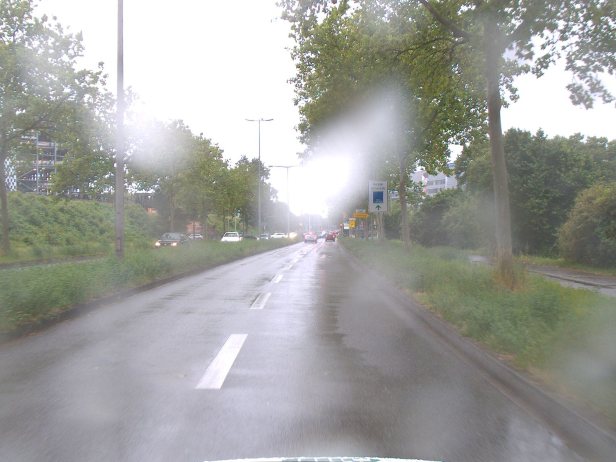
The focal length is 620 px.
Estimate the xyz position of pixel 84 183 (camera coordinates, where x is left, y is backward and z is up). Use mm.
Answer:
(16088, -44450, 3259)

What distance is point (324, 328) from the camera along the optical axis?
9.43 m

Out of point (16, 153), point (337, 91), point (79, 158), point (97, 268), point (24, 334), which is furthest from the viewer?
point (79, 158)

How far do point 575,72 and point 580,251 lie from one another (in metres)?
13.4

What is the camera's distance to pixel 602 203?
2319 centimetres

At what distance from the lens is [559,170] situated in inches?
1255

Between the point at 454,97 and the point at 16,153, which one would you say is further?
the point at 16,153

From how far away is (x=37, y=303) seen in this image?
30.9ft

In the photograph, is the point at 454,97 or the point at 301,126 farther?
the point at 301,126

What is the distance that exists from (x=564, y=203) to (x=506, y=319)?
86.9ft

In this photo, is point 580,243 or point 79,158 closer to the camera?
point 580,243

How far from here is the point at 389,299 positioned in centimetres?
1348

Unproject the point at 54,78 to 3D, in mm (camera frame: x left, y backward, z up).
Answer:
(11105, -26995, 6354)

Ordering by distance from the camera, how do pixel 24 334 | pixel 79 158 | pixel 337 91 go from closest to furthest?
1. pixel 24 334
2. pixel 337 91
3. pixel 79 158

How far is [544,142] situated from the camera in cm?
3397

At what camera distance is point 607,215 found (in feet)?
74.6

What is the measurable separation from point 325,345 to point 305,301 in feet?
15.5

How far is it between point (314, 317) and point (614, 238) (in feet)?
50.1

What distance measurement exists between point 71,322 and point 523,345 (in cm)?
668

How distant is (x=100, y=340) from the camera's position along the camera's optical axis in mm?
8379

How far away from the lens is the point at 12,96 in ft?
81.2

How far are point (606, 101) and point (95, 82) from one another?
67.1 feet

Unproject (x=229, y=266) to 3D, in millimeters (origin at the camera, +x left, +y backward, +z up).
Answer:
(3099, -24459, -1330)
